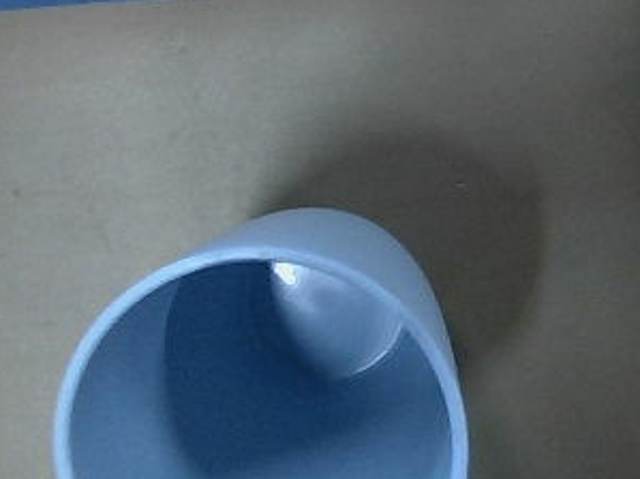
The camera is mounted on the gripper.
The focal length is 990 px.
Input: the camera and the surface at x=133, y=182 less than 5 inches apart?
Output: no
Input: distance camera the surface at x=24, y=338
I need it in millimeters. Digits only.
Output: 313
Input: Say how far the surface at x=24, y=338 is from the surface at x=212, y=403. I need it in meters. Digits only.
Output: 0.078
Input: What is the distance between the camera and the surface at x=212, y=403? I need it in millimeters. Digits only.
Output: 266
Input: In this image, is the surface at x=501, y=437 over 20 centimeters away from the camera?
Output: yes
